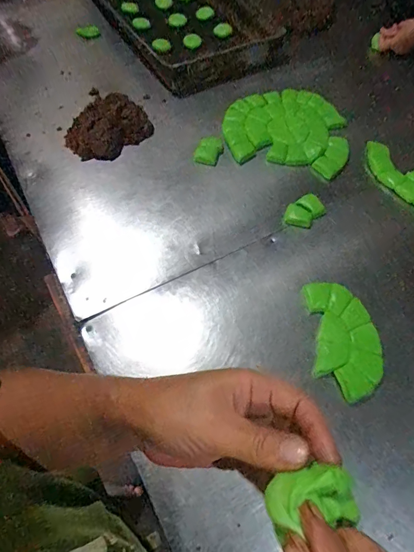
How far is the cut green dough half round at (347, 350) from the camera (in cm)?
64.0
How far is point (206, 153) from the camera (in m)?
0.85
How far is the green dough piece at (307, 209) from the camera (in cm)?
78.4
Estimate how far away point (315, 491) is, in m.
0.18
